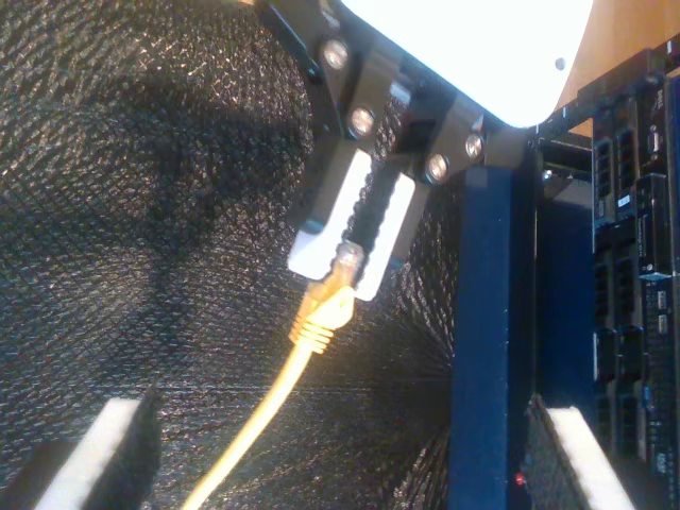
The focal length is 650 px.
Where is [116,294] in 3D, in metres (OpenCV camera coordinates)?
(-0.184, 0.034, 0.518)

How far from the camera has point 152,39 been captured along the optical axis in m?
0.549

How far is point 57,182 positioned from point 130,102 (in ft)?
0.287

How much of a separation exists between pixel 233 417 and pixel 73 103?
11.16 inches

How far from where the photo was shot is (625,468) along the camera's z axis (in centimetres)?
50.6

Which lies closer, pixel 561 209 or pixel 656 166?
pixel 656 166

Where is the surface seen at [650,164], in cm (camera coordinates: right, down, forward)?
(24.3, -7.1, 52.4)

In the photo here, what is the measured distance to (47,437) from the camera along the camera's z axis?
481 mm

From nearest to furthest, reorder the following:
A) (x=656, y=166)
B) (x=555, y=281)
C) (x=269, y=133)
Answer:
(x=656, y=166) < (x=269, y=133) < (x=555, y=281)

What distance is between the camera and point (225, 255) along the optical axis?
55.3cm

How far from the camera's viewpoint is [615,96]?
576mm

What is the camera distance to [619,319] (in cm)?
53.1

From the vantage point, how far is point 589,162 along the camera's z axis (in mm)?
739

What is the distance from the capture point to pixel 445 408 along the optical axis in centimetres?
61.1

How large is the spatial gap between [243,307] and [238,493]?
14.9 centimetres

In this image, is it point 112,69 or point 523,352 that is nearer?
point 112,69

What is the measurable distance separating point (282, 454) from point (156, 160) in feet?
0.872

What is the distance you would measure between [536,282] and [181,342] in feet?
1.199

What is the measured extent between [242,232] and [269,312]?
0.074m

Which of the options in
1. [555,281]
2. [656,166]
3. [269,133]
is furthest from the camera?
[555,281]

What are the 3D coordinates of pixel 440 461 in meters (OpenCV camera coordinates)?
(0.085, 0.192, 0.597)

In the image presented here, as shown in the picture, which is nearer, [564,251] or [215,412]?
[215,412]

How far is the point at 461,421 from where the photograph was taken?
2.140 feet
